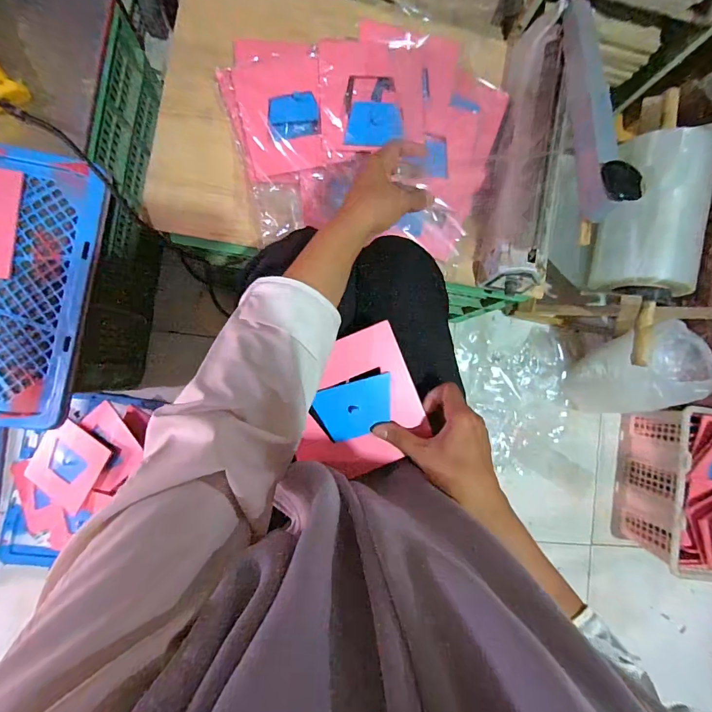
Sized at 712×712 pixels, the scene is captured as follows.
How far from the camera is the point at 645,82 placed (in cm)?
69.6

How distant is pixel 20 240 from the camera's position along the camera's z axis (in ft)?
1.642

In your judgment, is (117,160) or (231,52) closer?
(231,52)

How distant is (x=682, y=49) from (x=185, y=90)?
2.711ft

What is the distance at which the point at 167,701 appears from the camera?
143 mm

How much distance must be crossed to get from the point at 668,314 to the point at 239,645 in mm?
841

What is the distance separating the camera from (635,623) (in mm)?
905

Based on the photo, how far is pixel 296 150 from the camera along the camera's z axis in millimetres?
513

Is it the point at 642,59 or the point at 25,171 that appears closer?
the point at 25,171

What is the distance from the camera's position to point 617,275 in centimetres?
71.4

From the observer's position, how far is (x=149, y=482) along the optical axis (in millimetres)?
232

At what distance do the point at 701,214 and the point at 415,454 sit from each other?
0.723m

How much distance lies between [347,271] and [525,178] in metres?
0.318

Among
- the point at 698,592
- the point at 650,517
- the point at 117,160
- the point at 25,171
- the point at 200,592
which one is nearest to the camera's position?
the point at 200,592

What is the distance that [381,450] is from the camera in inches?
15.74

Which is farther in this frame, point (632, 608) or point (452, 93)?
point (632, 608)

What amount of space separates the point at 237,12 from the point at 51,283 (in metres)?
0.452

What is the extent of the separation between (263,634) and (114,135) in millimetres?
732

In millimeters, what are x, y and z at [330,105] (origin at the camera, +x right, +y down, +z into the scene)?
(-33, -343, 507)

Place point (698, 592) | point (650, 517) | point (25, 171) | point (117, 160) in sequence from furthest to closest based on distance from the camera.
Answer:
point (698, 592)
point (650, 517)
point (117, 160)
point (25, 171)

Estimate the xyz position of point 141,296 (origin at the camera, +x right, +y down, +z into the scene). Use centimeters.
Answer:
(-42.6, -11.9, 75.8)

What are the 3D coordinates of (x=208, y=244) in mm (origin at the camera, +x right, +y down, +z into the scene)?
(-208, -160, 537)

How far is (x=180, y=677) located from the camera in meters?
0.151
